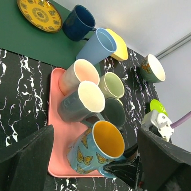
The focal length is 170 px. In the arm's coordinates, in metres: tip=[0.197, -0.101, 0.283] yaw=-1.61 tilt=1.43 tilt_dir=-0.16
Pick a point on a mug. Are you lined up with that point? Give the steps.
Mug: at (97, 147)
Going straight down, the gripper lands at: (5, 171)
Error right in the image ≈ 0.115 m
Error up in the image ≈ 0.039 m
Image right, in the arm's axes = (cos(yaw), sin(yaw)) = (cos(-1.61), sin(-1.61)) = (-0.039, -0.999)
Image up, in the arm's axes = (-sin(yaw), cos(yaw)) = (0.999, -0.039)
Move = error right × image right + error up × image up = 0.115 × (-0.039, -0.999) + 0.039 × (0.999, -0.039) = (0.034, -0.116) m
Goal = tip + move = (0.197, -0.101) + (0.034, -0.116) = (0.231, -0.217) m
Length of the move = √(0.034² + (-0.116)²) = 0.121 m
Lined up (within 0.02 m)? 0.121 ≥ 0.02, so no
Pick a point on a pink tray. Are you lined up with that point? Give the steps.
Pink tray: at (57, 84)
Going straight down, the gripper lands at: (5, 171)
Error right in the image ≈ 0.075 m
Error up in the image ≈ 0.244 m
Image right, in the arm's axes = (cos(yaw), sin(yaw)) = (cos(-1.61), sin(-1.61)) = (-0.039, -0.999)
Image up, in the arm's axes = (-sin(yaw), cos(yaw)) = (0.999, -0.039)
Move = error right × image right + error up × image up = 0.075 × (-0.039, -0.999) + 0.244 × (0.999, -0.039) = (0.241, -0.084) m
Goal = tip + move = (0.197, -0.101) + (0.241, -0.084) = (0.438, -0.185) m
Length of the move = √(0.241² + (-0.084)²) = 0.255 m
Lined up (within 0.02 m)? 0.255 ≥ 0.02, so no
